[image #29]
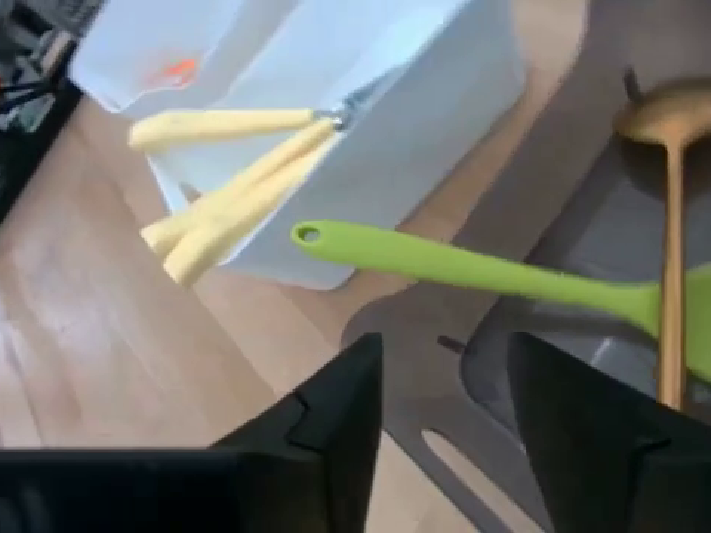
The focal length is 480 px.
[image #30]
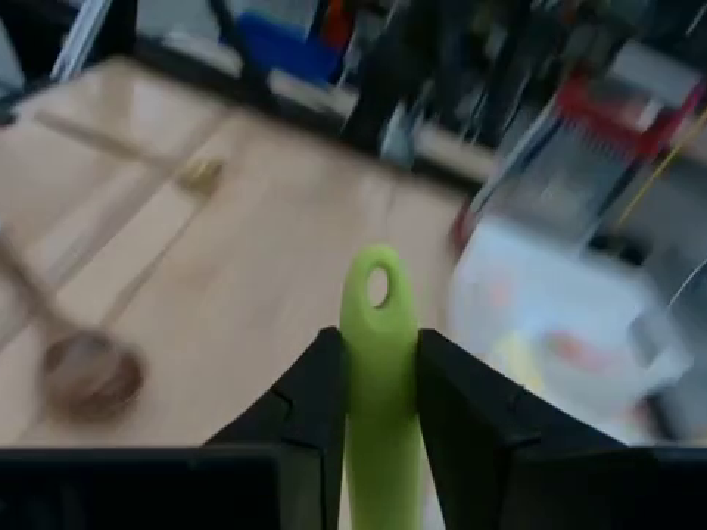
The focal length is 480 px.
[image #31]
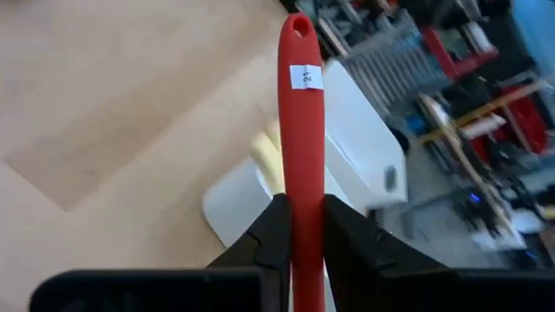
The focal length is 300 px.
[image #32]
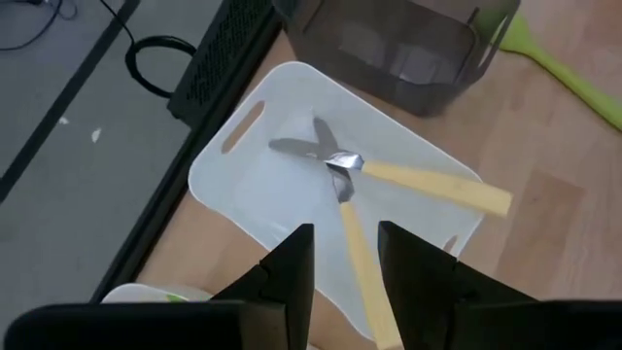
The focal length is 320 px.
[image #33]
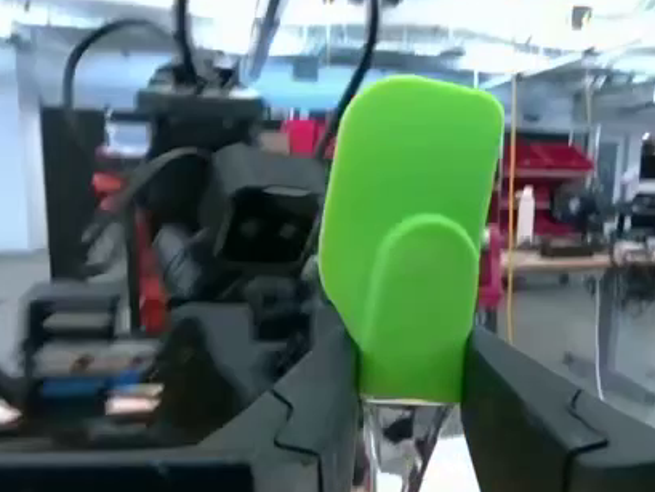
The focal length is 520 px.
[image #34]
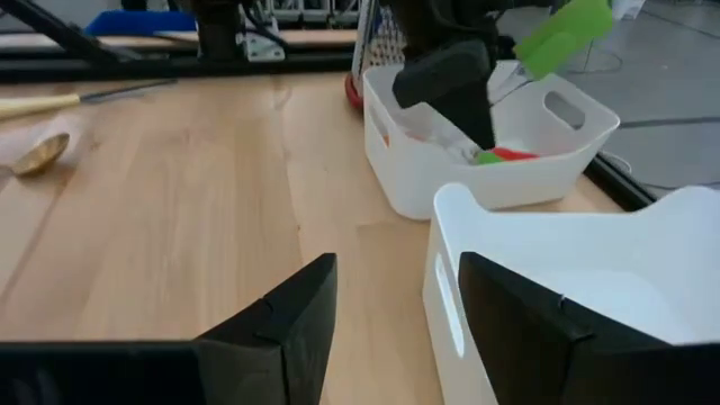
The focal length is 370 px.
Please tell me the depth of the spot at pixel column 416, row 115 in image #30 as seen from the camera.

Roughly 691 millimetres.

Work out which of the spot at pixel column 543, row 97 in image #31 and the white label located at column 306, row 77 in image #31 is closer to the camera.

The white label located at column 306, row 77 in image #31.

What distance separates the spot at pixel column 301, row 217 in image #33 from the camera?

Roughly 241 millimetres.

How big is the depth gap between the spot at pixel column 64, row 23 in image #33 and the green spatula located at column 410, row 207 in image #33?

Roughly 4419 millimetres.

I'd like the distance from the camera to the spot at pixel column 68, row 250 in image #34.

Roughly 264 millimetres.

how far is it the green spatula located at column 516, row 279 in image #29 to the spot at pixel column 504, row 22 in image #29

Roughly 126 millimetres.

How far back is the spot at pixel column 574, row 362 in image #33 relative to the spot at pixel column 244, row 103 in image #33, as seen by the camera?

Roughly 2828 millimetres.

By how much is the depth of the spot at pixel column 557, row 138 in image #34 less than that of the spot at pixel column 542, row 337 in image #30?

153 millimetres.

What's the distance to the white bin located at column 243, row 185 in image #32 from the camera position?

Roughly 314 millimetres.

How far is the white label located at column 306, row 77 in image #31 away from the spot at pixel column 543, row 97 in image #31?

Roughly 5178 millimetres.

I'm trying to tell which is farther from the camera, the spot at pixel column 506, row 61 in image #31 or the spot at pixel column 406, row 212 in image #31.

The spot at pixel column 506, row 61 in image #31.

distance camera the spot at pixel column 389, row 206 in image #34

Roughly 325 millimetres.

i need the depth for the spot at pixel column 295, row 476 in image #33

Roughly 48 millimetres.

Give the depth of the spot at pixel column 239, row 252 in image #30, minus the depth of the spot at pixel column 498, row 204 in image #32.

245 millimetres.

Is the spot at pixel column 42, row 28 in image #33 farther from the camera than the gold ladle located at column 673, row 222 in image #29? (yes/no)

Yes.

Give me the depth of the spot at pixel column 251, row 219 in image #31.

Roughly 230 millimetres.

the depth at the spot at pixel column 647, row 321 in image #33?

Roughly 3803 millimetres.

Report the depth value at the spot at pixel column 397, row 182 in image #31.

Roughly 450 millimetres.

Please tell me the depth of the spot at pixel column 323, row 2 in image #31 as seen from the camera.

Roughly 634 millimetres.

